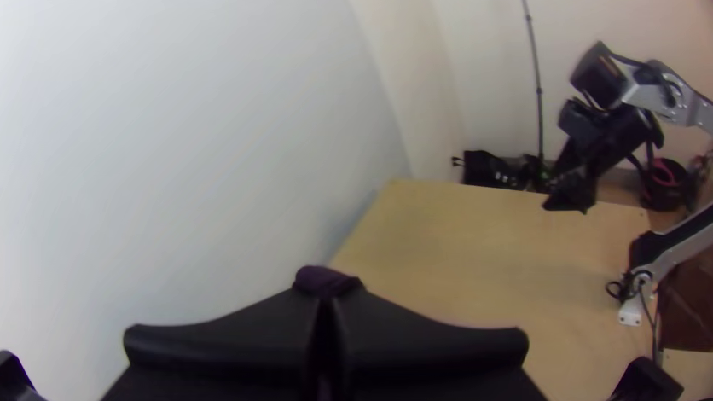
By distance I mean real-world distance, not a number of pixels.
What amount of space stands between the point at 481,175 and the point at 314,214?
149.3cm

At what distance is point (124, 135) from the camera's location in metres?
0.336

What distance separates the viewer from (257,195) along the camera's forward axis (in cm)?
57.1

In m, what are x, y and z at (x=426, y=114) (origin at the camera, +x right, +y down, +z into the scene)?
(0.323, -0.390, 1.285)

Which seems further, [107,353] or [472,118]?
[472,118]

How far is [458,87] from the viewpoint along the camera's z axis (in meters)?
1.704

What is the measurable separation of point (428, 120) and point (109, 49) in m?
1.255

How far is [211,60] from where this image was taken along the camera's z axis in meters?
0.448

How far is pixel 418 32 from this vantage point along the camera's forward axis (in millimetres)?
1201

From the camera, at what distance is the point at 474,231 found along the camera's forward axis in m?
0.623

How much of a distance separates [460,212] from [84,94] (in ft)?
2.573

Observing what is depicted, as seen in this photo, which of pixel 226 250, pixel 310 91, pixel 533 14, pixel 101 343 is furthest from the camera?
pixel 533 14

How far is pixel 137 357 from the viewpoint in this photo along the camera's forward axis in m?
0.034

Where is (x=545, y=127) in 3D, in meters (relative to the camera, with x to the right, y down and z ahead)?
(1.251, -0.477, 1.603)

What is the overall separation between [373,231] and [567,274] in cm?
46.8

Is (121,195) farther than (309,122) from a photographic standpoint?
No

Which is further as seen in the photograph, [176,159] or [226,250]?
[226,250]

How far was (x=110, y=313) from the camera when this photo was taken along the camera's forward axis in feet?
1.049

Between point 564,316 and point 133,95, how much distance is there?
803 millimetres

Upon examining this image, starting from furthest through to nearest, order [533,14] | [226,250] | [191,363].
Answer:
[533,14]
[226,250]
[191,363]

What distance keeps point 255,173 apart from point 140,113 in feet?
0.858

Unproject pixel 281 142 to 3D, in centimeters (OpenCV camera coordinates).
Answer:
(-16.0, -12.7, 61.4)

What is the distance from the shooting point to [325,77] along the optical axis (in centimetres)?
71.4
